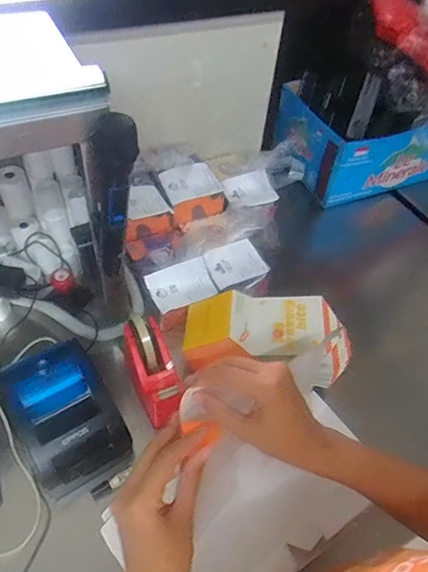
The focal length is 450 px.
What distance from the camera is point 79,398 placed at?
1.973 feet

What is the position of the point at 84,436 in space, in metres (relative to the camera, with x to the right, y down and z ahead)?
(-0.172, 0.199, 0.586)

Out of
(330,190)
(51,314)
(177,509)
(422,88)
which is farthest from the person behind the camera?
(330,190)

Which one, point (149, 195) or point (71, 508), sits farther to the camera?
point (149, 195)

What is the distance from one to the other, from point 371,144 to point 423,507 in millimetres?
750

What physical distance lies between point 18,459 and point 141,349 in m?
0.227

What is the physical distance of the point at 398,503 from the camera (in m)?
0.389

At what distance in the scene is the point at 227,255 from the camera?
0.812 m

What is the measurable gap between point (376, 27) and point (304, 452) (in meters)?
0.844

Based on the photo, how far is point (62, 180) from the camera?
753mm

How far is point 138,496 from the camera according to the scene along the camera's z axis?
1.113ft

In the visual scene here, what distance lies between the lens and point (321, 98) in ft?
3.439

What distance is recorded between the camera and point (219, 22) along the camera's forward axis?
2.649 feet

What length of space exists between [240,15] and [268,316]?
0.546 m

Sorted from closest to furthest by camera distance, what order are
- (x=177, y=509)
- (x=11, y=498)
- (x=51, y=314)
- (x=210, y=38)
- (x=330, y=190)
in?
(x=177, y=509) < (x=11, y=498) < (x=51, y=314) < (x=210, y=38) < (x=330, y=190)

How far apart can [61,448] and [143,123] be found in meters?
0.624

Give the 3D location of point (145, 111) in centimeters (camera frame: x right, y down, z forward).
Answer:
(-13.4, -34.2, 88.2)

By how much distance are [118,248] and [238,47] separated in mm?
500

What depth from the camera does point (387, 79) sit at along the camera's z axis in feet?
2.971

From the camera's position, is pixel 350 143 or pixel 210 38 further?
pixel 350 143

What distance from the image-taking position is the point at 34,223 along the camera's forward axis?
808mm

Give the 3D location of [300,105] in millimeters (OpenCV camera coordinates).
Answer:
(192, -399, 1003)

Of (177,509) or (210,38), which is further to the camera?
(210,38)
